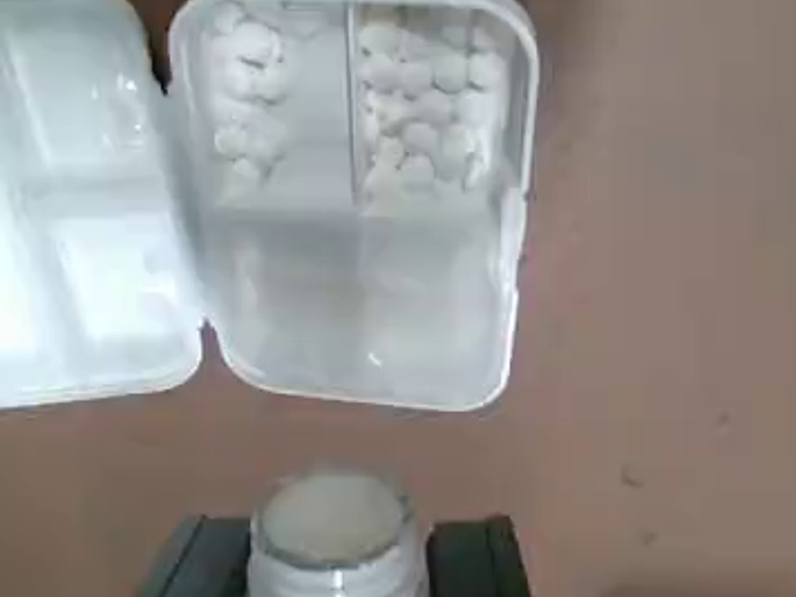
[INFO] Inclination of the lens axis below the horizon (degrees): 50
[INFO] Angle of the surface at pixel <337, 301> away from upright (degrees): 81
